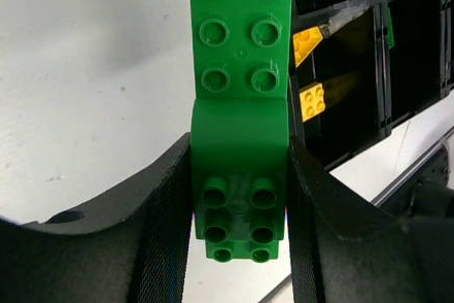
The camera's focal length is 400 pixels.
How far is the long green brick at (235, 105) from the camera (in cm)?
13.5
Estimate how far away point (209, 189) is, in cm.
13.0
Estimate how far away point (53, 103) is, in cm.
26.6
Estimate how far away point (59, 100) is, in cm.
26.8
